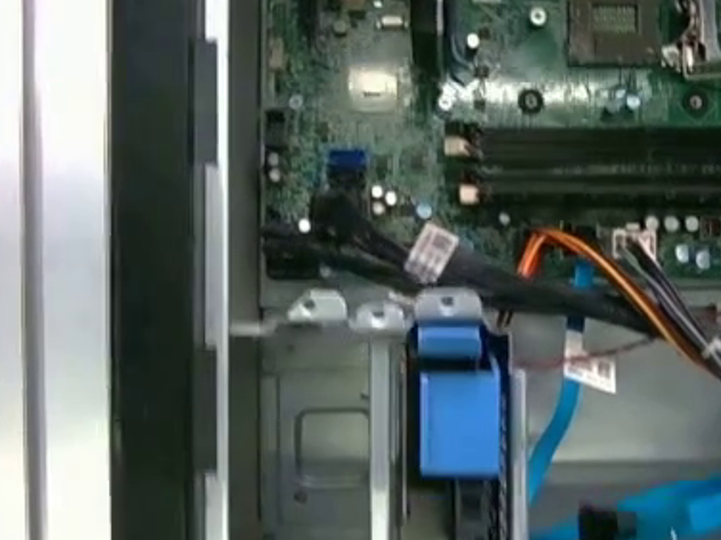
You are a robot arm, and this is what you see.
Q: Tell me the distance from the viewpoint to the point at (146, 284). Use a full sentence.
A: Looking through the camera, the point at (146, 284) is about 7.4 inches away.
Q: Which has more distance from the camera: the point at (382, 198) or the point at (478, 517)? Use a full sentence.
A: Of the point at (478, 517) and the point at (382, 198), the more distant from the viewpoint is the point at (382, 198).
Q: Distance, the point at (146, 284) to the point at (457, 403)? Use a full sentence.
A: A straight line from the point at (146, 284) to the point at (457, 403) would be 3.3 inches long.
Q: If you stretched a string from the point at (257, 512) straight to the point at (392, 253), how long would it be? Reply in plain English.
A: Straight-line distance, the point at (257, 512) to the point at (392, 253): 5.7 inches.
